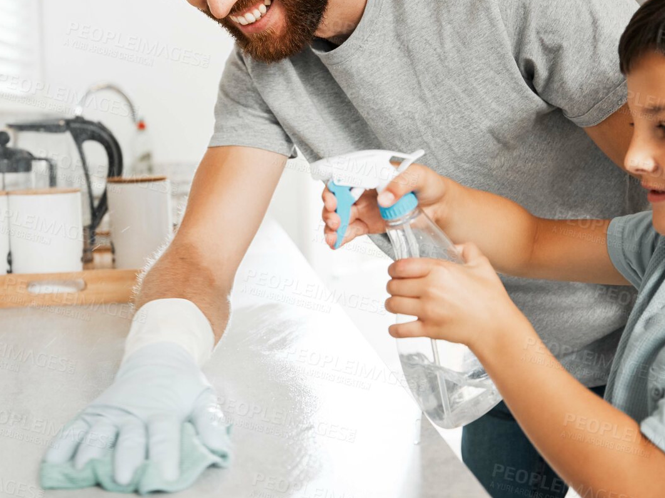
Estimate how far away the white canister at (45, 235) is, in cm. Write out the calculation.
Endpoints: (45, 189), (45, 273)
True span ≈ 14.8 cm
Span in the image = 273 - 189 = 84 px
Focal length ≈ 800 px
Distance = focal length × true span / span in the image = 800 × 14.8 / 84 = 141.0 cm
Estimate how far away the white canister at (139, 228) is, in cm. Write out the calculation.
Endpoints: (139, 177), (139, 269)
True span ≈ 17.7 cm
Span in the image = 269 - 177 = 92 px
Distance = focal length × true span / span in the image = 800 × 17.7 / 92 = 153.9 cm
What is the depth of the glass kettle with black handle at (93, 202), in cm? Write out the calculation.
Endpoints: (12, 123), (88, 262)
True span ≈ 39.5 cm
Span in the image = √((88 - 12)² + (262 - 123)²) = 158 px
Distance = focal length × true span / span in the image = 800 × 39.5 / 158 = 200.0 cm
